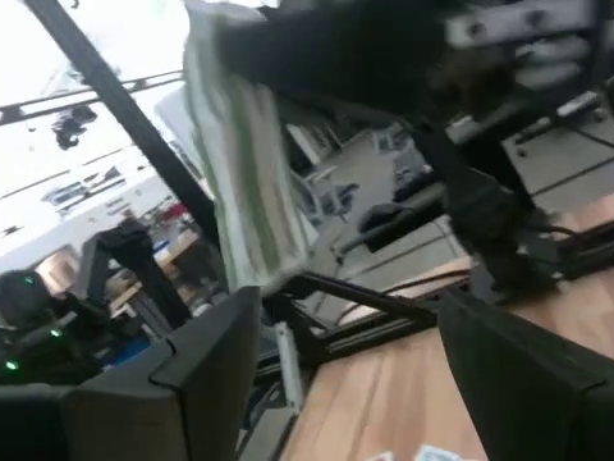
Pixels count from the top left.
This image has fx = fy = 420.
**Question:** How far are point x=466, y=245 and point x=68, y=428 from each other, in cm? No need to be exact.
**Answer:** 58 cm

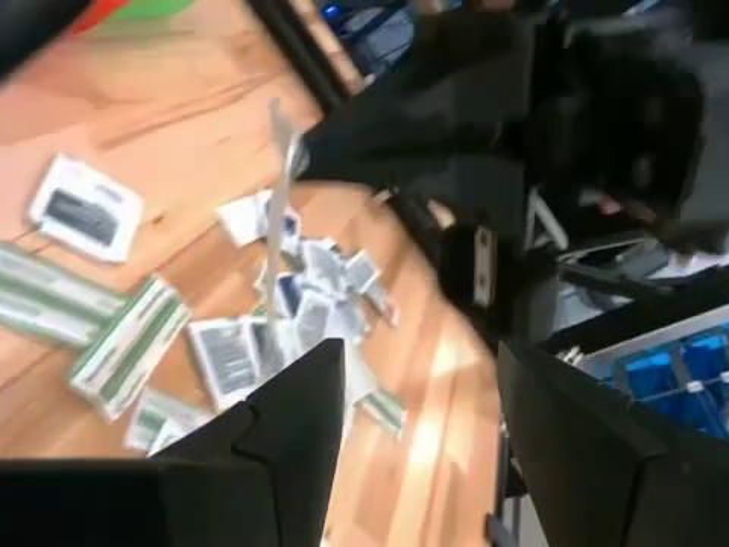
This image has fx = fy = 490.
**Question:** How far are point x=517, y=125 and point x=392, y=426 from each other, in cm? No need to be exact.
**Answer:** 32 cm

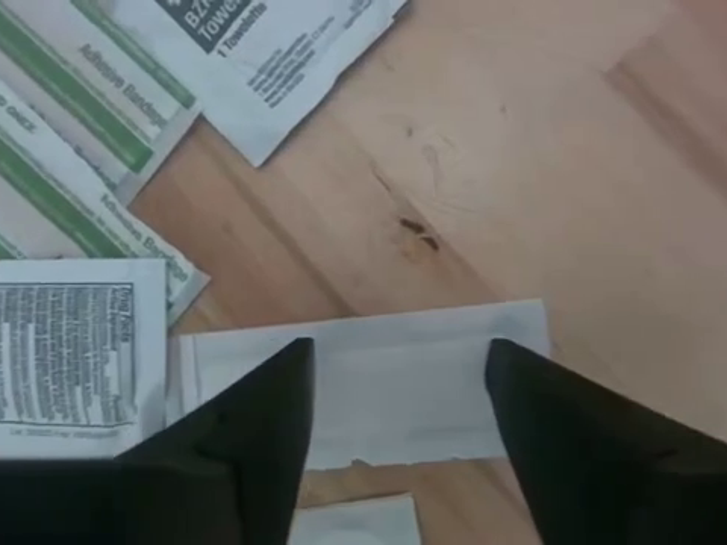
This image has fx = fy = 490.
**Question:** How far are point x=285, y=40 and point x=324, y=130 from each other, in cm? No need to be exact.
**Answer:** 2 cm

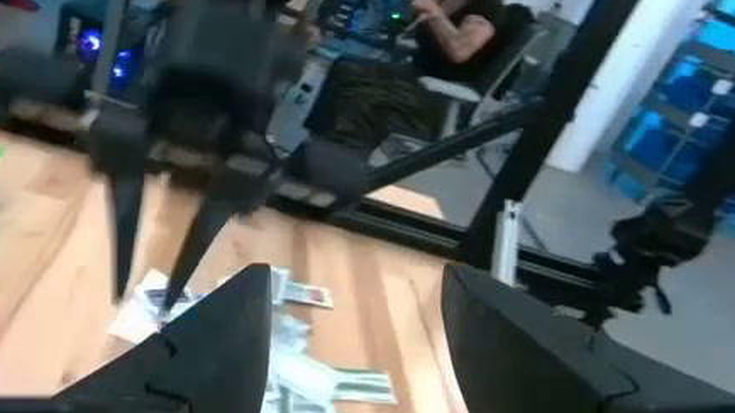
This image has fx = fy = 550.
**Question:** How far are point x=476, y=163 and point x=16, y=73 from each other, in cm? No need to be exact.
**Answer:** 359 cm

